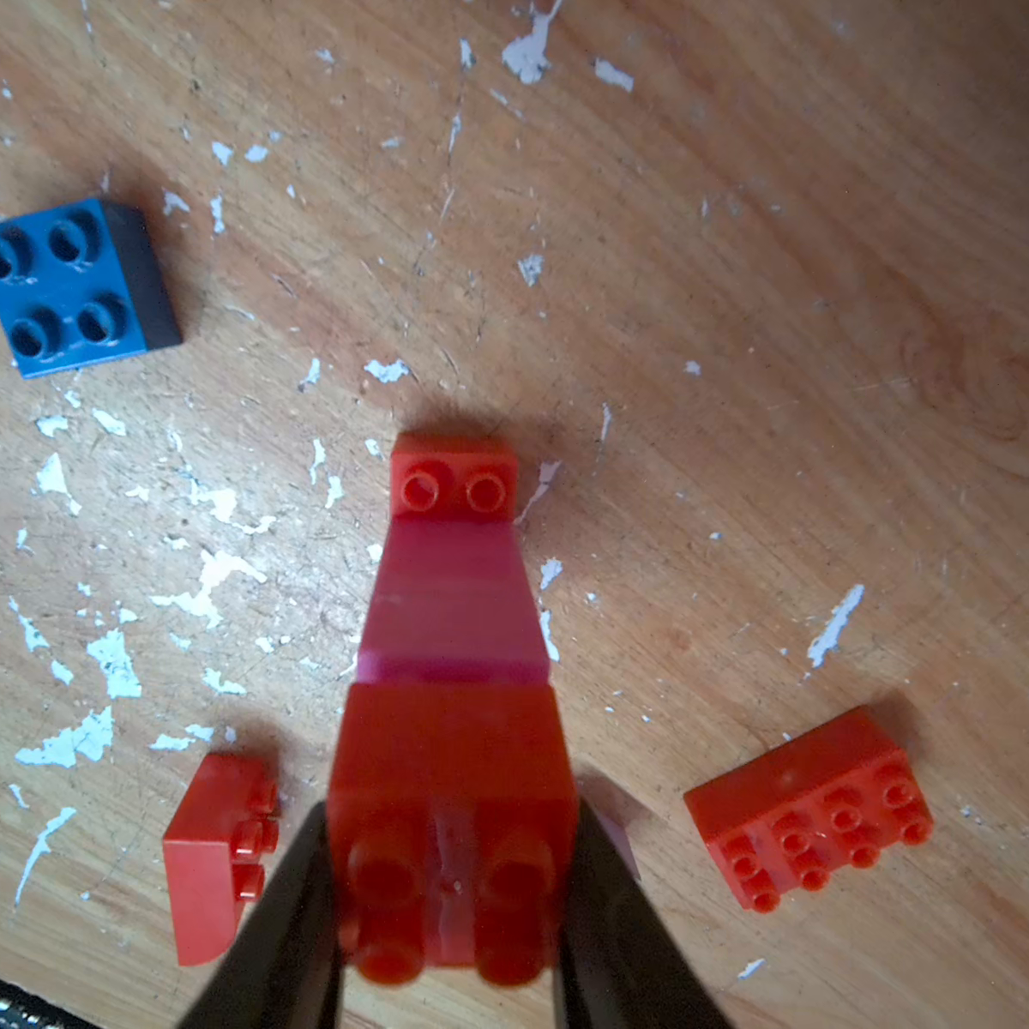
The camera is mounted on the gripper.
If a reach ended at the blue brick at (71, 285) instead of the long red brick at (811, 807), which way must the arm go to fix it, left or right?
Right.
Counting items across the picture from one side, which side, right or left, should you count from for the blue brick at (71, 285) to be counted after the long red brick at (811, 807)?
Right.
